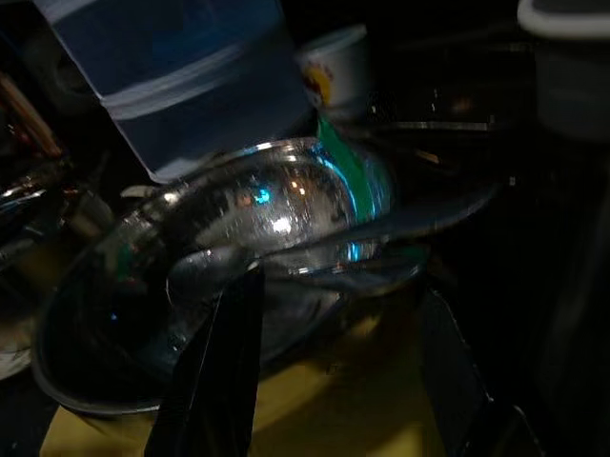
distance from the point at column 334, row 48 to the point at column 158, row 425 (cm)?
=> Estimated: 39.2 centimetres.
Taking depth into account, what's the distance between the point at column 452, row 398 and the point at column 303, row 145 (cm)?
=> About 16.7 centimetres.
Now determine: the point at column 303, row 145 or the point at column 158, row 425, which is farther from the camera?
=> The point at column 303, row 145 is the farther one.
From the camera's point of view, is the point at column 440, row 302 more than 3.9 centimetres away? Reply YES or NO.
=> YES.
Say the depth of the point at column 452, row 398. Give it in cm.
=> About 7.6 centimetres from the camera.
